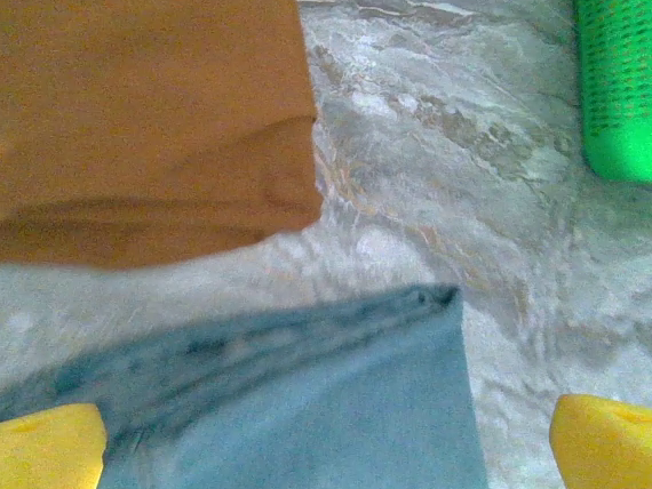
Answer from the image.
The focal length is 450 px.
1. Next: pixel (378, 222) or the orange-brown garment @ (117, 118), which is closer to the camera?
The orange-brown garment @ (117, 118)
2. Give me the direct distance from the orange-brown garment @ (117, 118) to the trousers @ (323, 438). A rough figure will do. Don't use digits.
Twenty-one centimetres
3. From the camera, how far is the green basket @ (629, 83)? A rough figure will do. Don't use digits.
Thirty-six centimetres
